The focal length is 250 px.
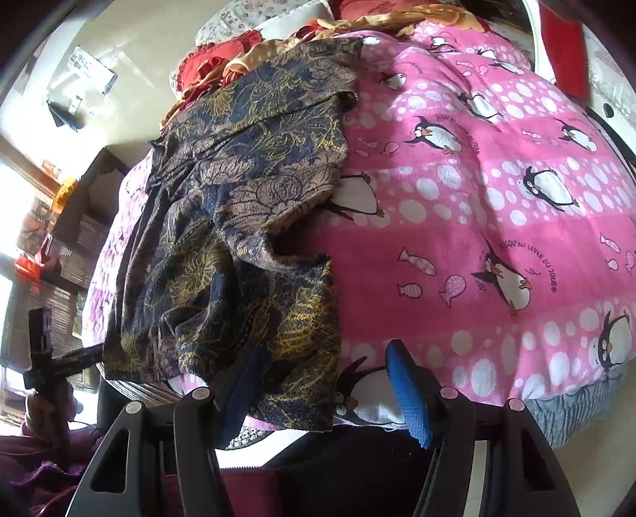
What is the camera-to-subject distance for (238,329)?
146 millimetres

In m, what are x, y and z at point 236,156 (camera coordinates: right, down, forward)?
(-0.099, -0.148, 0.253)

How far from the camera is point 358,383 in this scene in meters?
0.123

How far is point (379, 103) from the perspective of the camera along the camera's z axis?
0.719 feet

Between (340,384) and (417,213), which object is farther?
(417,213)

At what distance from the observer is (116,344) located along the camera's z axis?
0.789 feet

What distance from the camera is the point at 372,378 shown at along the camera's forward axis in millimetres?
123

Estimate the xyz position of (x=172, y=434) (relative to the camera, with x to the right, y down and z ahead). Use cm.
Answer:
(-5.0, 5.2, 6.0)

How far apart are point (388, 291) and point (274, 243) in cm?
7.0

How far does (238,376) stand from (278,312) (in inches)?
2.32

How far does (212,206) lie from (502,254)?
0.232 metres

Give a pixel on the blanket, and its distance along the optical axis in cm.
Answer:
(477, 223), 14.5 cm

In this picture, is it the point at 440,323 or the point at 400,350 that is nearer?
the point at 400,350

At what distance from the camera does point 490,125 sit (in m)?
0.169

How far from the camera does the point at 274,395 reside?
11.1cm

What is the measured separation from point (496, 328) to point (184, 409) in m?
0.160

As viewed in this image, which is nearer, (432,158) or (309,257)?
(309,257)

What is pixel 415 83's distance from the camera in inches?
7.78
